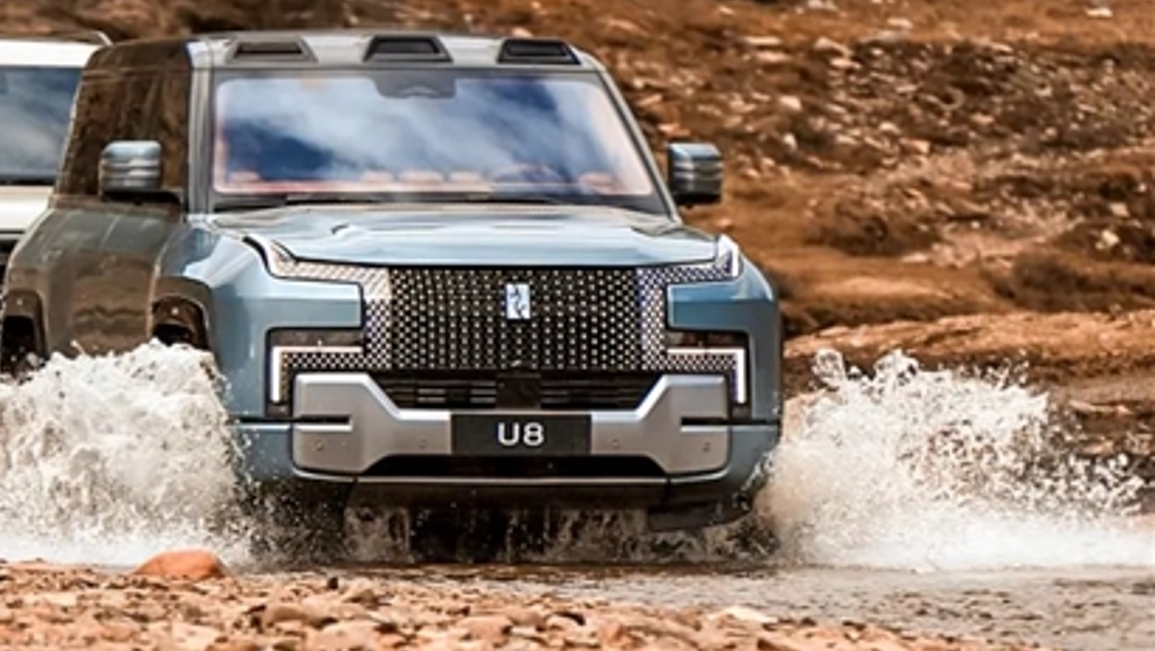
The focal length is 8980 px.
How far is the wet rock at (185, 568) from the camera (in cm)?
2737.5
